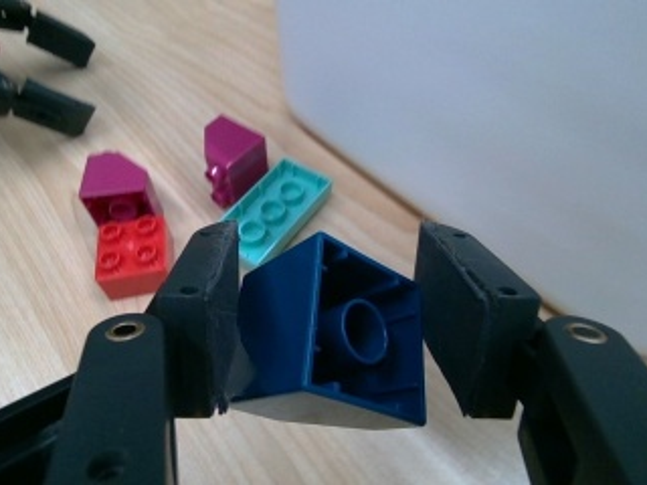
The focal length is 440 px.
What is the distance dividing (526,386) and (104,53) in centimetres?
36.4

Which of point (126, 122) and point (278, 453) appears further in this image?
point (126, 122)

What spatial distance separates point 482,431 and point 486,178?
0.318 feet

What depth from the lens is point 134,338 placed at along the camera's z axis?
6.4cm

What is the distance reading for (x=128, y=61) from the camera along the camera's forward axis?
31.9cm

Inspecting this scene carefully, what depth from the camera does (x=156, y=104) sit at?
0.289 metres

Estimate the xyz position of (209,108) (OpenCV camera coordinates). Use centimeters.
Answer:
(-7.6, -8.9, 28.6)

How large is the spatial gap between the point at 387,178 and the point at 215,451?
0.485ft

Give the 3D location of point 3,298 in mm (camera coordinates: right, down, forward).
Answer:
(-154, 27, 199)

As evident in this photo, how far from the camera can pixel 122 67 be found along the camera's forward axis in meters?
0.315

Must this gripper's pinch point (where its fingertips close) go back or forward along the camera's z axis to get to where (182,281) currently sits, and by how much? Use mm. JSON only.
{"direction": "back", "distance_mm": 37}

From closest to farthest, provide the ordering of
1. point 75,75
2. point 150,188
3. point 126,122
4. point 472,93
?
1. point 472,93
2. point 150,188
3. point 126,122
4. point 75,75

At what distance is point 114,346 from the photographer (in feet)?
0.204

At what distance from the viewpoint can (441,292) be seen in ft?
0.297

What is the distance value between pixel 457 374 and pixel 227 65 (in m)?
0.294

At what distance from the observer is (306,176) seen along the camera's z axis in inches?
9.25

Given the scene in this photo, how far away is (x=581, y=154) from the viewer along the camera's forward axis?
0.462 feet

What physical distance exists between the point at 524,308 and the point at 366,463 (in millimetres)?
115

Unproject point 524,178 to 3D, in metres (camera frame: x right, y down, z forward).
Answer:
(0.071, -0.023, 0.162)

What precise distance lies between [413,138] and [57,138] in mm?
221

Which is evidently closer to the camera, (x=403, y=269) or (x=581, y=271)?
(x=581, y=271)

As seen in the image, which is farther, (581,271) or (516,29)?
(581,271)

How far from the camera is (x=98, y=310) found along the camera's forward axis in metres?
0.196

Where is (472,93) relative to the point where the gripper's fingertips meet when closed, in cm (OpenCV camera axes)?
(5.1, -5.9, 4.5)

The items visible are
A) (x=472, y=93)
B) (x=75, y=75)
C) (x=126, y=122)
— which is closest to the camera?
(x=472, y=93)

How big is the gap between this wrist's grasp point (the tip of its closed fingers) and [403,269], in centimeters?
10.8

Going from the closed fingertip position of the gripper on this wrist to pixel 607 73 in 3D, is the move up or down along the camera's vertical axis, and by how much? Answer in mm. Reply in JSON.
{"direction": "up", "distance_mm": 51}
